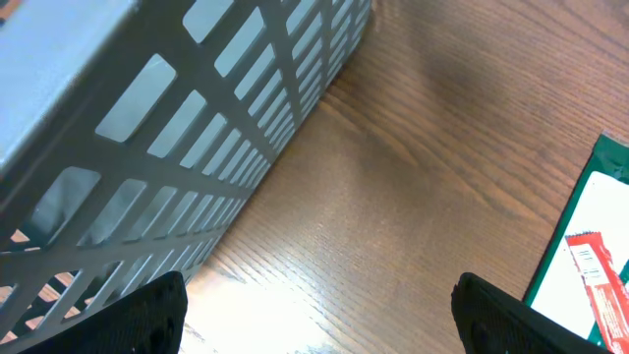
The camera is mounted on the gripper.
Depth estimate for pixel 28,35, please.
0.079 meters.

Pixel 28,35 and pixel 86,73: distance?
0.017 meters.

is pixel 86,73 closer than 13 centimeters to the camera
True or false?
True.

